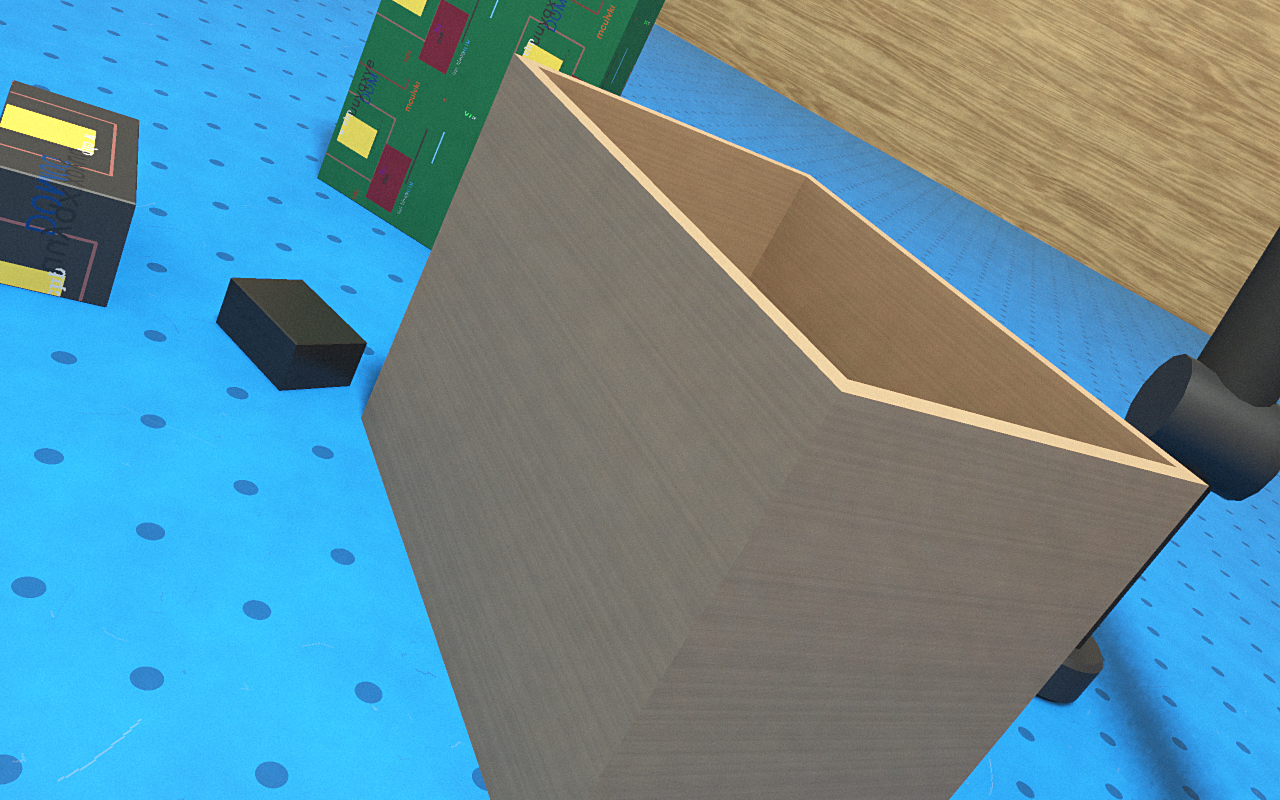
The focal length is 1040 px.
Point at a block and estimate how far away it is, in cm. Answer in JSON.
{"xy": [290, 333], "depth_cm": 57.0}
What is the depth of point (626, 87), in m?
2.119
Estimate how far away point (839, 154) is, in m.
2.873
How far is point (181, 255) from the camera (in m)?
0.657
